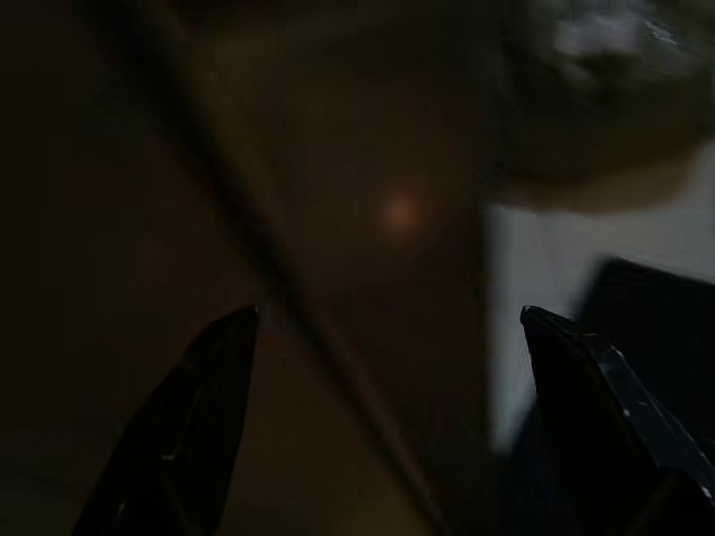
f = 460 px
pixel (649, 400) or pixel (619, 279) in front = pixel (649, 400)
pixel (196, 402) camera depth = 8 centimeters
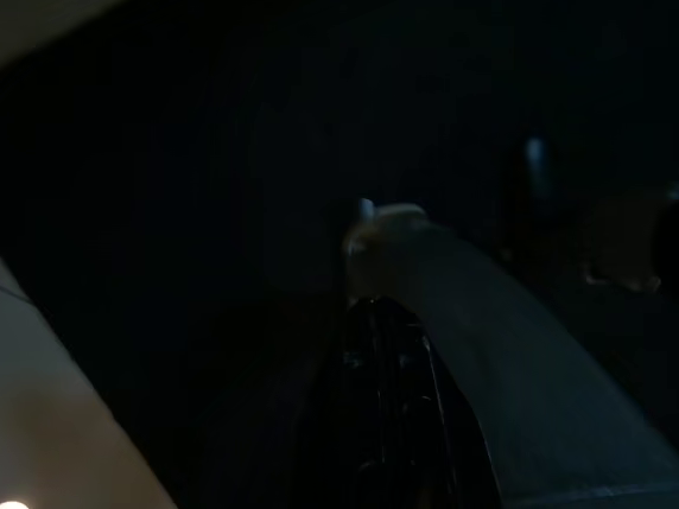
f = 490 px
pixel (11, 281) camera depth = 68 centimeters
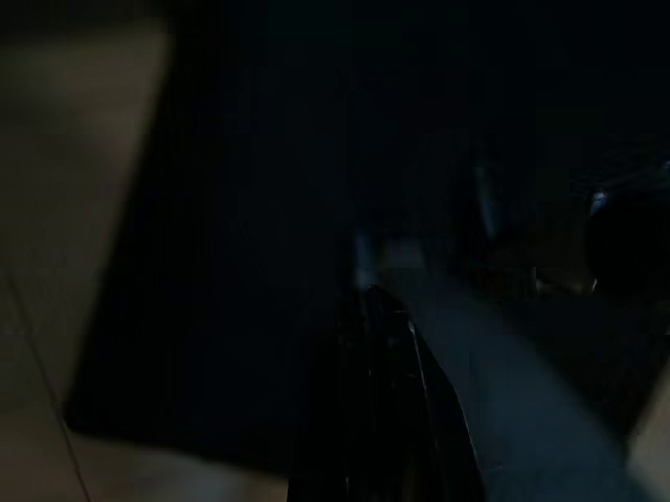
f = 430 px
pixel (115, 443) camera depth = 74 centimeters
